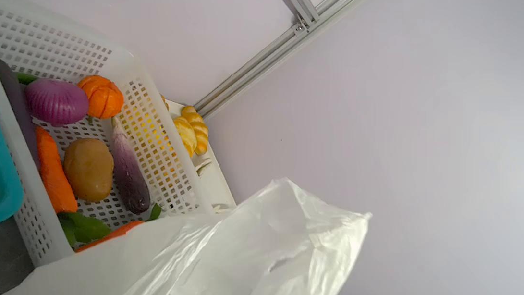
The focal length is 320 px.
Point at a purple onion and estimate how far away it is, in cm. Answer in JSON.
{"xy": [59, 103], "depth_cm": 44.6}
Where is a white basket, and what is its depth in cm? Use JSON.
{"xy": [49, 46], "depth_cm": 47.1}
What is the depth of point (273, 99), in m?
0.819
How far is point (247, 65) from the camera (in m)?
0.823
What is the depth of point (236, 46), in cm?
75.4
